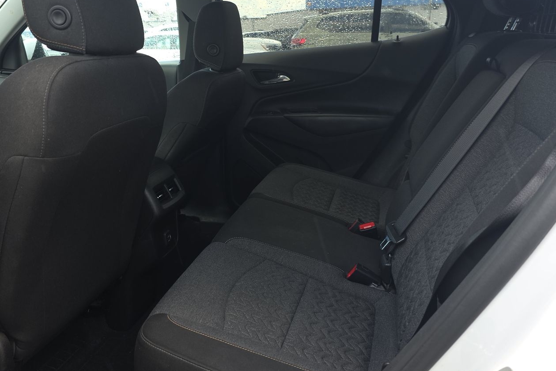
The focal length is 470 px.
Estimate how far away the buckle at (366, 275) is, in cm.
116.0
